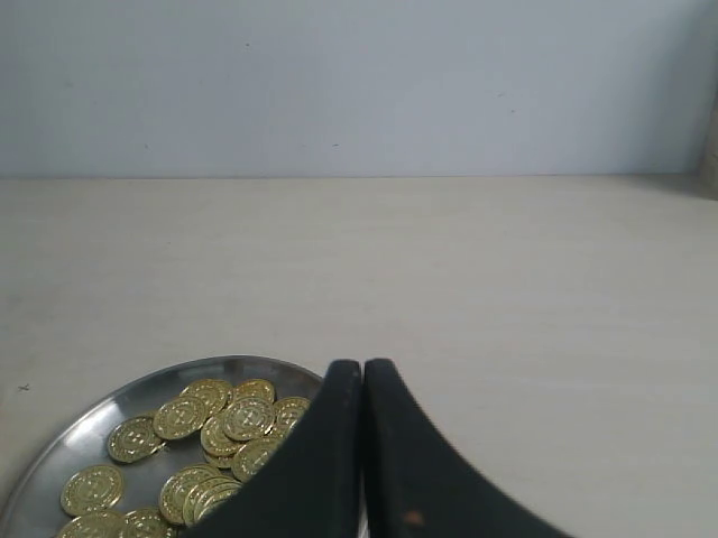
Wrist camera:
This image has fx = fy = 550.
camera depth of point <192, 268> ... 0.532 metres.
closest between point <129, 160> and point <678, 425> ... Point <678, 425>.
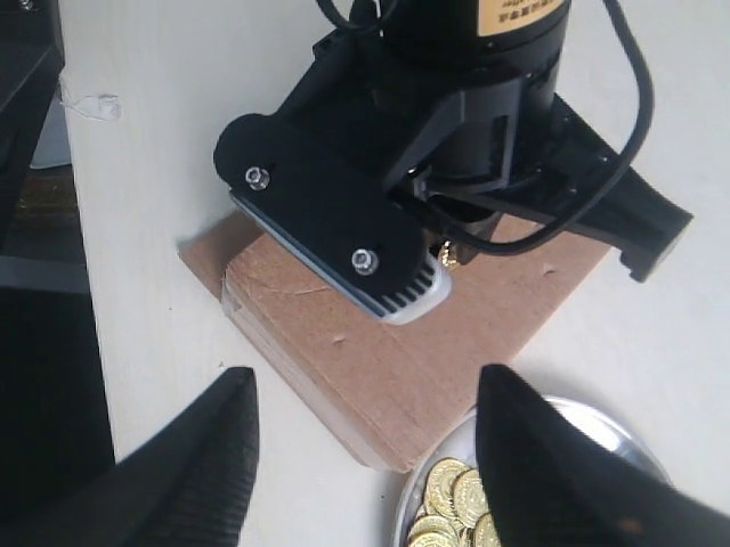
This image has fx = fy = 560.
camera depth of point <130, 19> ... 0.430 metres.
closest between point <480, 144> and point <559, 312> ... Point <480, 144>.
